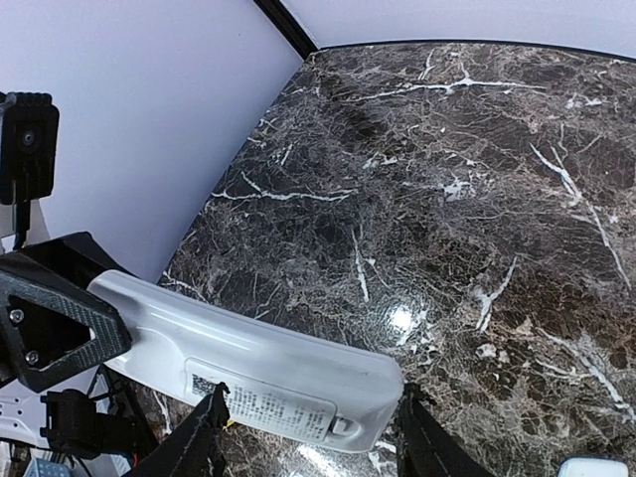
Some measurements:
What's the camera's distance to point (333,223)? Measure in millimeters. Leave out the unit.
387

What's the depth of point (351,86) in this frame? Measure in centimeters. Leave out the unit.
48.8

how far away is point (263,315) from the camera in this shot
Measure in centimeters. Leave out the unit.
38.5

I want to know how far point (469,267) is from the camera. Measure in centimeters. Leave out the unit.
27.5

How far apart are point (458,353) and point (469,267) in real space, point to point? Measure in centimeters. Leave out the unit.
7.5

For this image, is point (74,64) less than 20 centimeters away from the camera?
no

